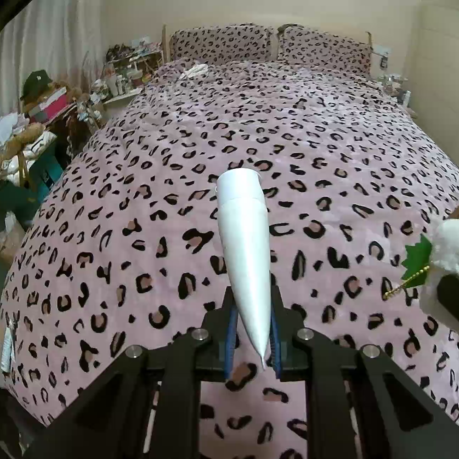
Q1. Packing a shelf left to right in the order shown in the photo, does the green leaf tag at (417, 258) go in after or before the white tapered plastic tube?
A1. After.

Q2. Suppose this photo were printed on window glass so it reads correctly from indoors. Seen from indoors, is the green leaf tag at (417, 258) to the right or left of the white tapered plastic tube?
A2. Right.

